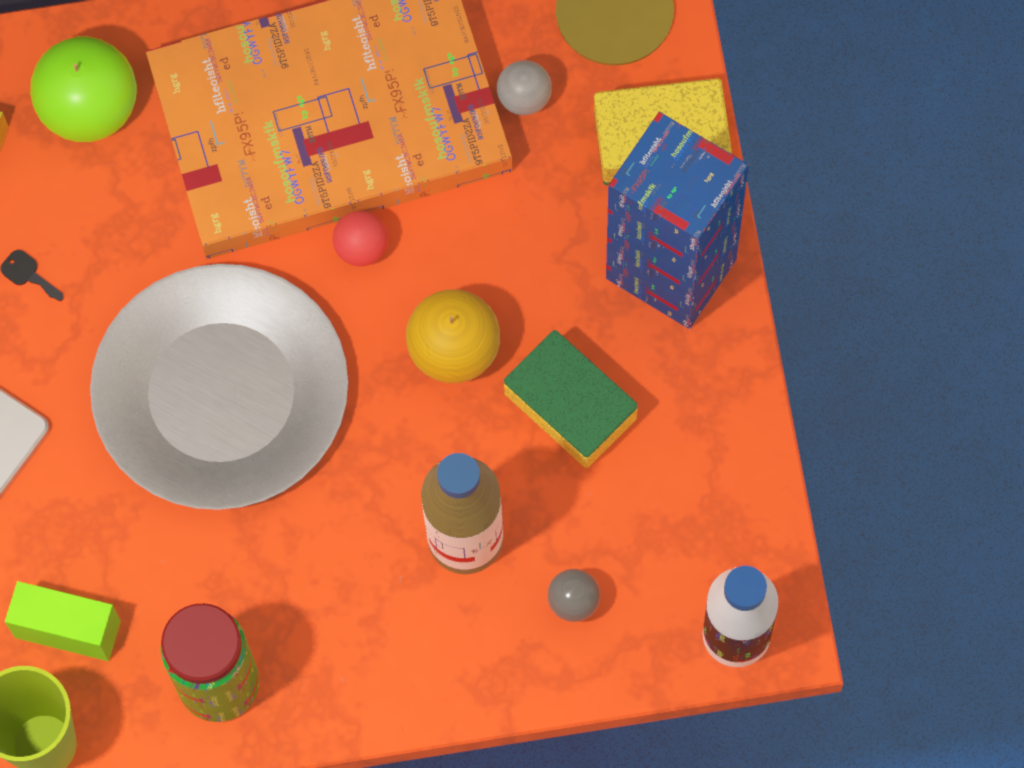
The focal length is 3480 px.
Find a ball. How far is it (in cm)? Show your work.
Position in the image: (573, 595)
Edges: (547, 595), (599, 595)
Apparent size = 599 - 547 = 52 px
Physical size ~ 3.8 cm
Depth = focal length * physical size / apparent size = 3480 * 3.8 / 52 = 254.3 cm
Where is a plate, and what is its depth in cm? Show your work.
Position in the image: (219, 386)
Edges: (102, 441), (335, 332)
Apparent size = sqrt((335 - 102)**2 + (441 - 332)**2) = 257 px
Physical size ~ 19.5 cm
Depth = focal length * physical size / apparent size = 3480 * 19.5 / 257 = 264.0 cm
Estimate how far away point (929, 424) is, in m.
3.520
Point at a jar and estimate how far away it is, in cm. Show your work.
Position in the image: (209, 662)
Edges: (172, 681), (247, 643)
Apparent size = sqrt((247 - 172)**2 + (681 - 643)**2) = 84 px
Physical size ~ 6.0 cm
Depth = focal length * physical size / apparent size = 3480 * 6.0 / 84 = 248.6 cm
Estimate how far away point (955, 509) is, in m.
3.492
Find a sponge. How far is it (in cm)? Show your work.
Position in the image: (570, 398)
Edges: (525, 357), (615, 439)
Apparent size = sqrt((615 - 525)**2 + (439 - 357)**2) = 122 px
Physical size ~ 9.2 cm
Depth = focal length * physical size / apparent size = 3480 * 9.2 / 122 = 262.4 cm
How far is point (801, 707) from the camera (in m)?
3.432
